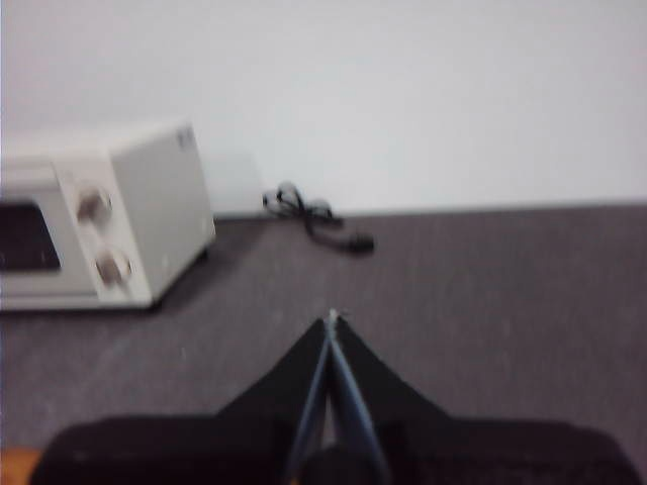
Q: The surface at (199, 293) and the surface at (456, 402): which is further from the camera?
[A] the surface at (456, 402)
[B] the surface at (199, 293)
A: [B]
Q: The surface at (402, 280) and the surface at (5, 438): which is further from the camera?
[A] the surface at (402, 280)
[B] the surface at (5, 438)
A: [A]
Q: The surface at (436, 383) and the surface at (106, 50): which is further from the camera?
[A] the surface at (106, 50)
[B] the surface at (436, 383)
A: [A]
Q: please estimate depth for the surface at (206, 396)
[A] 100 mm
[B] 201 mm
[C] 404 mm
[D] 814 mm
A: [C]
